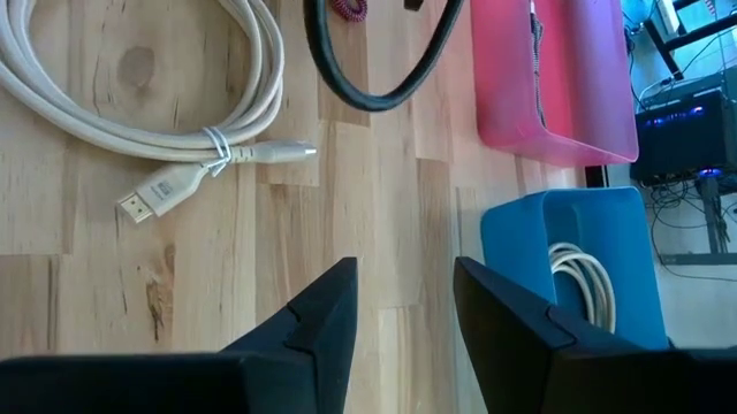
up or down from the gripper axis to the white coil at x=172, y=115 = up
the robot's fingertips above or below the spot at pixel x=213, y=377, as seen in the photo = above
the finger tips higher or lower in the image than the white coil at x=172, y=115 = lower
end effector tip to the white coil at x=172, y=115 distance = 17.8 centimetres
